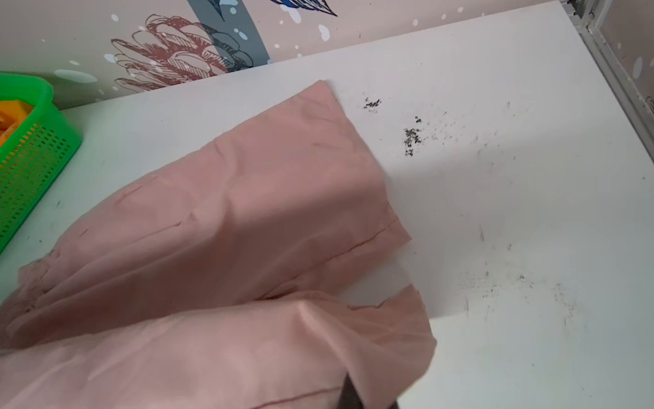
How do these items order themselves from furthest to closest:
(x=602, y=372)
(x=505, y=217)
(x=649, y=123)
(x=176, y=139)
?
1. (x=176, y=139)
2. (x=649, y=123)
3. (x=505, y=217)
4. (x=602, y=372)

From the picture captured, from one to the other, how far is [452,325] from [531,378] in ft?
0.282

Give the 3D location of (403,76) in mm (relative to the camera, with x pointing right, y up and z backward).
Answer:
(126, 195, -506)

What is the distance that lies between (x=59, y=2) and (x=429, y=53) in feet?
1.941

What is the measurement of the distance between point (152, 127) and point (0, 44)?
273mm

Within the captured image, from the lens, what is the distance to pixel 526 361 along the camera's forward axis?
0.989ft

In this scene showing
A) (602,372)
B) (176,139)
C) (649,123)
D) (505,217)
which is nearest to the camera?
(602,372)

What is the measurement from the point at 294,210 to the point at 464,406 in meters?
0.286

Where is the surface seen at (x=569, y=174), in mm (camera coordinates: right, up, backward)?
(304, 35, -363)

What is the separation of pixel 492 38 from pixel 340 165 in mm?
323

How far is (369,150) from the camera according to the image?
1.517 ft

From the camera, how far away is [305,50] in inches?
23.71

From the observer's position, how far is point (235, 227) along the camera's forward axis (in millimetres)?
452

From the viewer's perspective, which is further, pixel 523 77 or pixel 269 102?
pixel 269 102

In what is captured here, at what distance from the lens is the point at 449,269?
0.361m

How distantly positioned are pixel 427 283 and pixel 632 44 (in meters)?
0.465

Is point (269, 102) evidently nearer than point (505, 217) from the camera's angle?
No

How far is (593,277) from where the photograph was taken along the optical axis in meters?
0.311

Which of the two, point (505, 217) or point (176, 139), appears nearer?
point (505, 217)

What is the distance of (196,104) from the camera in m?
0.611

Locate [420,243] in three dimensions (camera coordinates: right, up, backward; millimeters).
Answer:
(117, -45, -383)

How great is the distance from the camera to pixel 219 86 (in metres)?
0.617

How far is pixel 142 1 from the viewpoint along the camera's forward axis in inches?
21.54
